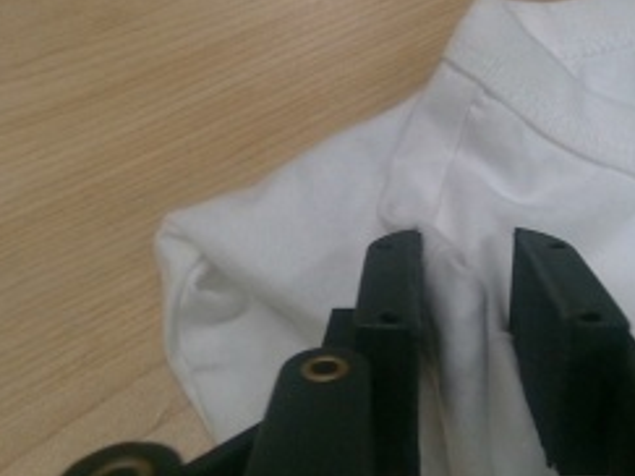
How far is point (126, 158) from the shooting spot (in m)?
0.16

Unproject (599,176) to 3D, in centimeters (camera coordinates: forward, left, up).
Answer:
(10.8, -5.7, 1.3)

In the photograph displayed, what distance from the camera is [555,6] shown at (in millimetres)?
138

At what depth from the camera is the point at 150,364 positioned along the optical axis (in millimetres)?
127

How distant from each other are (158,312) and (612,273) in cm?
9.7

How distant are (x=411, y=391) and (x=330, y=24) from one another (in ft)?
0.43

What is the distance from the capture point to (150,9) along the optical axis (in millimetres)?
183

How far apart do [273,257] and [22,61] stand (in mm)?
114

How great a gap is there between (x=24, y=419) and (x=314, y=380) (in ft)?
0.27

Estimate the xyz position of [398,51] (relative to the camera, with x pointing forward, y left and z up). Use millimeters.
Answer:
(167, -24, 55)

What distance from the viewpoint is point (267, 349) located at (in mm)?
106

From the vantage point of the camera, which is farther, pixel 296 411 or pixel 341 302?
pixel 341 302

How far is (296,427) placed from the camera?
6.1 centimetres

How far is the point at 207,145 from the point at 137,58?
0.04m

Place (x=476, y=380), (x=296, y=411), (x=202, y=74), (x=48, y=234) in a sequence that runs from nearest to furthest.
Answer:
(x=296, y=411) → (x=476, y=380) → (x=48, y=234) → (x=202, y=74)

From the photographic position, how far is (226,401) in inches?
4.57

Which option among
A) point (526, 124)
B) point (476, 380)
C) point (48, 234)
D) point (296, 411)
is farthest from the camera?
point (48, 234)

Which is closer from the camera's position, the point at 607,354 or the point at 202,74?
the point at 607,354

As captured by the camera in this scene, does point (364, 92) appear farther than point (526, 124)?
Yes

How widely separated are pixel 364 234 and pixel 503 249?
27 millimetres

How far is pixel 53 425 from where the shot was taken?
0.12 meters

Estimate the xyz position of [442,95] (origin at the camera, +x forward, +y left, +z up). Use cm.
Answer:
(12.1, -2.7, 3.1)

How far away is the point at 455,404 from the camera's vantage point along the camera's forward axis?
0.09 metres
